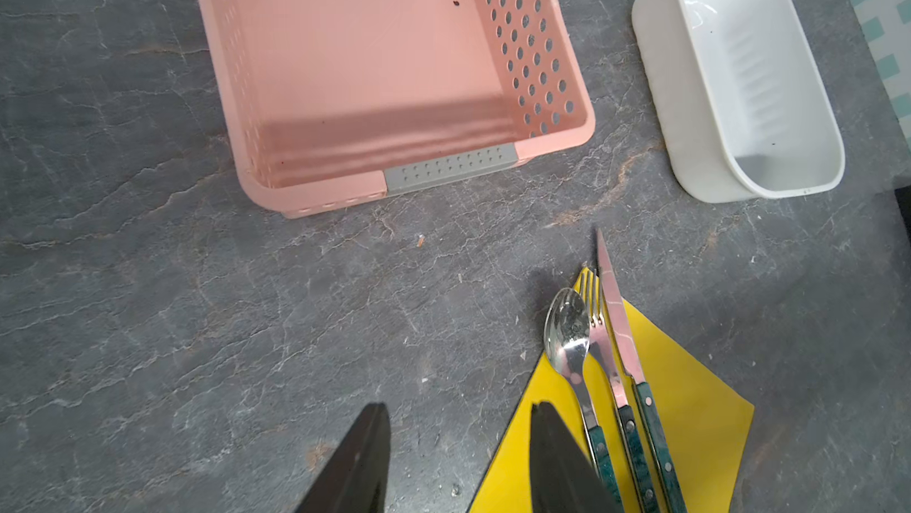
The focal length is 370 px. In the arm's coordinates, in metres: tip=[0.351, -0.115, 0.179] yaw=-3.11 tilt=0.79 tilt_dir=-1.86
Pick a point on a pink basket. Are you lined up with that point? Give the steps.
Pink basket: at (397, 71)
Spot straight below the gripper: (377, 365)
Offset right in the image: about 0.005 m
Offset up in the image: about 0.206 m
Image right, in the arm's axes = (cos(yaw), sin(yaw)) = (cos(-3.11), sin(-3.11)) = (-1.000, -0.032)
Image up, in the arm's axes = (-sin(yaw), cos(yaw)) = (0.032, -1.000)
Move = offset right * image right + offset up * image up = 0.005 * (-1.000, -0.032) + 0.206 * (0.032, -1.000) = (0.002, -0.206) m
Target = tip + move = (0.351, -0.115) + (0.002, -0.206) = (0.353, -0.321) m
Distance to move = sqrt(0.002^2 + (-0.206)^2) = 0.206 m
Lined up (within 0.02 m)? 0.206 >= 0.02, so no
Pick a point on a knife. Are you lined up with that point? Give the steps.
Knife: at (612, 296)
Spot straight below the gripper: (377, 365)
Offset right in the image: about 0.192 m
Offset up in the image: about 0.044 m
Image right, in the arm's axes = (cos(yaw), sin(yaw)) = (cos(-3.11), sin(-3.11)) = (-1.000, -0.032)
Image up, in the arm's axes = (-sin(yaw), cos(yaw)) = (0.032, -1.000)
Move = offset right * image right + offset up * image up = 0.192 * (-1.000, -0.032) + 0.044 * (0.032, -1.000) = (-0.191, -0.050) m
Target = tip + move = (0.351, -0.115) + (-0.191, -0.050) = (0.160, -0.165) m
Distance to move = sqrt((-0.191)^2 + (-0.050)^2) = 0.197 m
Lined up (within 0.02 m)? 0.197 >= 0.02, so no
